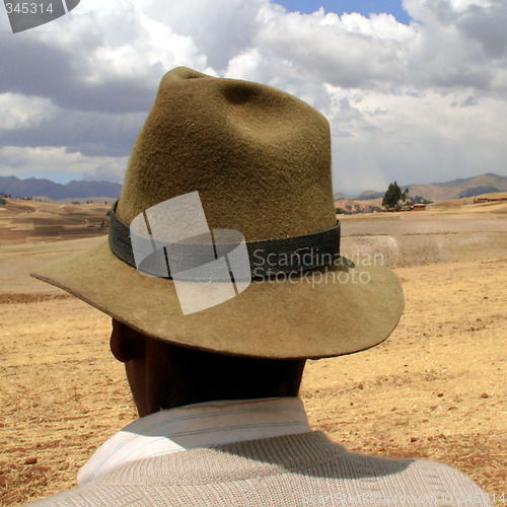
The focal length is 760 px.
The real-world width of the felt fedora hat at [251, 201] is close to 26.3 cm.
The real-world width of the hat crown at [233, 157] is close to 17.0 cm.
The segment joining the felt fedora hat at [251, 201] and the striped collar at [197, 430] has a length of 20.1 cm.
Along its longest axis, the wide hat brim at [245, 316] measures 30.3 cm.
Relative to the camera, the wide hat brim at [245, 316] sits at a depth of 60.7 cm.
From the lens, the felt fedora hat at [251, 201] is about 64.6 cm away.
